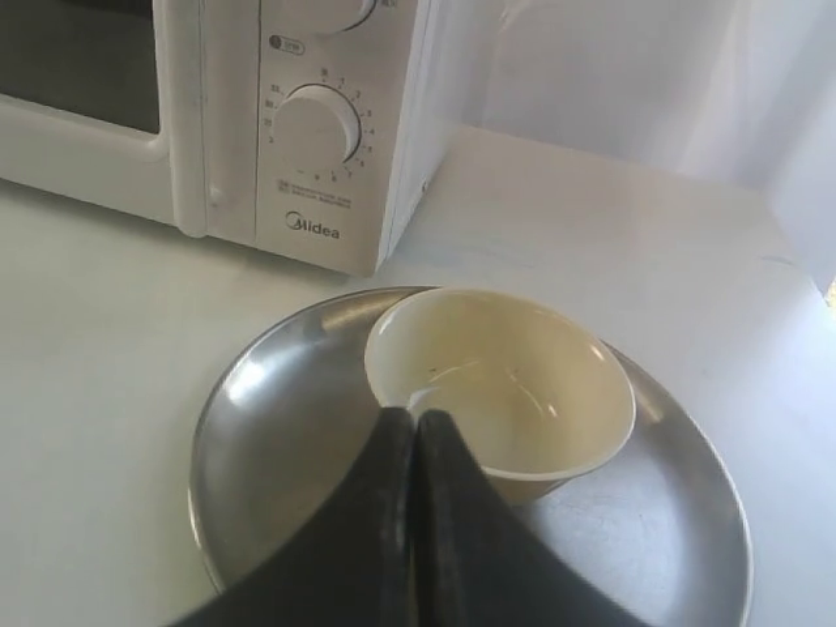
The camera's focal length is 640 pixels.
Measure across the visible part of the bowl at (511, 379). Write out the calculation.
Physical span ≈ 13.2 cm
Edges: (397, 303), (607, 460)
Span in the image = √((607 - 397)² + (460 - 303)²) = 262 px
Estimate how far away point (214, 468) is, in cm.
29.4
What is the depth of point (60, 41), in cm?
39.9
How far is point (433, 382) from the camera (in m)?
0.360
